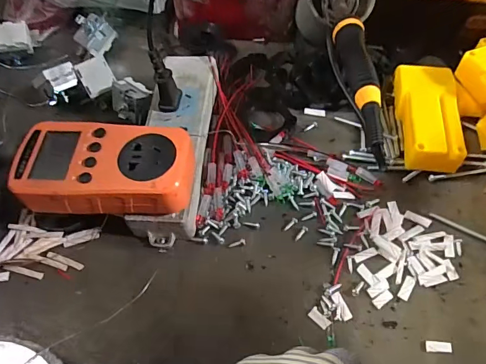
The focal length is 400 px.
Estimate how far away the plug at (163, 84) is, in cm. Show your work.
Edges: (156, 49), (168, 112)
Real size ~ 5.5 cm
Apparent size = sqrt((168 - 156)**2 + (112 - 49)**2) = 64 px
Depth = focal length * real size / apparent size = 400 * 5.5 / 64 = 34.4 cm
